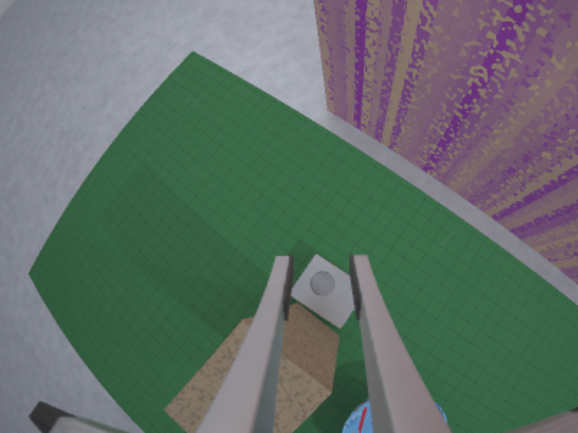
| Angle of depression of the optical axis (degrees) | 74 degrees |
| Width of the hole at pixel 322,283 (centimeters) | 3 centimetres |
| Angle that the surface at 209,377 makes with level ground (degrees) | 0 degrees |
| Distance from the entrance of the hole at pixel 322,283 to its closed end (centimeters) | 2 centimetres |
